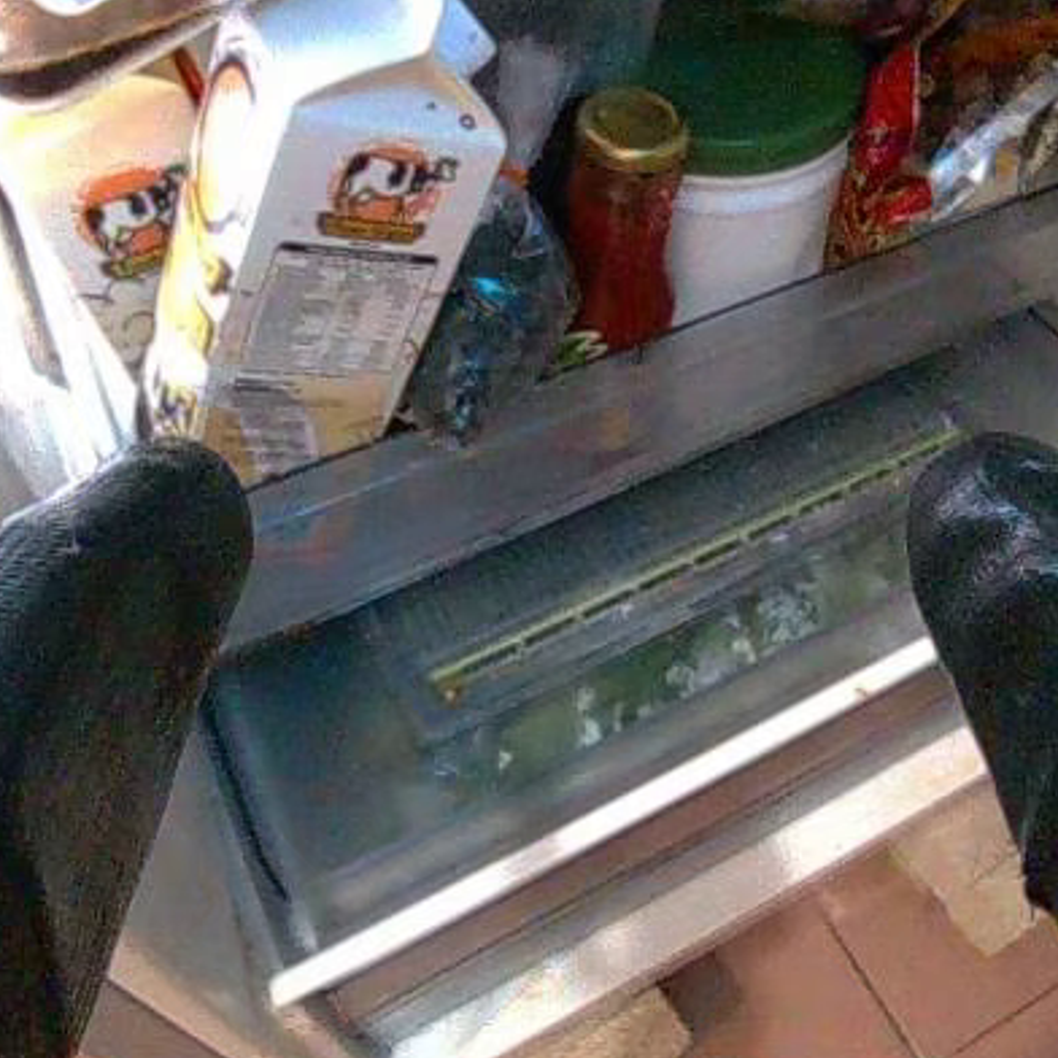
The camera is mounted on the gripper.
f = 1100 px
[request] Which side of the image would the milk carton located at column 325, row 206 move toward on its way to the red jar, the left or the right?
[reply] Right.
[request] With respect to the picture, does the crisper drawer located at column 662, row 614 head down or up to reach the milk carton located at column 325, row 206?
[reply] Up.
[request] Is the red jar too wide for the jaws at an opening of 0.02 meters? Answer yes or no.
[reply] Yes.
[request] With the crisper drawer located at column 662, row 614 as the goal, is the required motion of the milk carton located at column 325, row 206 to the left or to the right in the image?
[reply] Right.
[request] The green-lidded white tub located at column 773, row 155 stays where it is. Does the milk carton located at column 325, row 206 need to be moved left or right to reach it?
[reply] Right.
